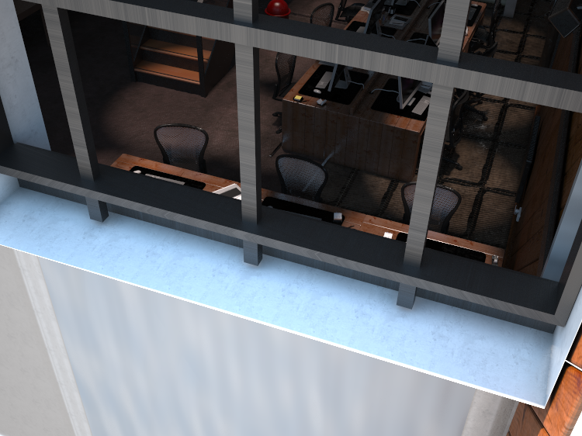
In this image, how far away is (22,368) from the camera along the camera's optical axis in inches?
187

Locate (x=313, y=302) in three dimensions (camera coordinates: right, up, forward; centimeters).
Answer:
(8, -32, 261)

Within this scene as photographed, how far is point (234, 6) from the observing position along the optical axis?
6.72 feet

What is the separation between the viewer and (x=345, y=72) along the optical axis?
28.1 ft

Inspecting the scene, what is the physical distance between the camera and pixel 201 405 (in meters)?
4.19

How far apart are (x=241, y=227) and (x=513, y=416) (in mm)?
1671

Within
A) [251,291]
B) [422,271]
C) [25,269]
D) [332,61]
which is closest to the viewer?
[332,61]

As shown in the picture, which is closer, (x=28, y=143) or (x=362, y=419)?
(x=28, y=143)

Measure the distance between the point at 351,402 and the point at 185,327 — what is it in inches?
38.3

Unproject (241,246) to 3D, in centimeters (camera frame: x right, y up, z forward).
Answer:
(-20, -12, 283)

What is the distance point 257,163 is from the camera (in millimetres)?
2410

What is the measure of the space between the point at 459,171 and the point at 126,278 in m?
6.59

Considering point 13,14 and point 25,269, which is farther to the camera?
point 25,269

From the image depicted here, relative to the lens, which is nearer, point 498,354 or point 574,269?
point 574,269

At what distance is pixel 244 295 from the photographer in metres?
2.63

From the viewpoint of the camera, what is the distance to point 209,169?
8.56 meters

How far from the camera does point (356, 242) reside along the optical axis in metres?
2.51

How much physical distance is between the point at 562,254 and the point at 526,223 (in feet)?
12.2

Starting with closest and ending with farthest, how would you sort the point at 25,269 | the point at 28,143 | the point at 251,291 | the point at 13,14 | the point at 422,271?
the point at 422,271 < the point at 251,291 < the point at 13,14 < the point at 28,143 < the point at 25,269

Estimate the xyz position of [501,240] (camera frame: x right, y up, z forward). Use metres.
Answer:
(2.37, -0.25, 7.65)

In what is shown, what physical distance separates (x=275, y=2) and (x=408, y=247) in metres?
9.14

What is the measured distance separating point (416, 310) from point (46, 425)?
364 centimetres

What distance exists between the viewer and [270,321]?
253cm
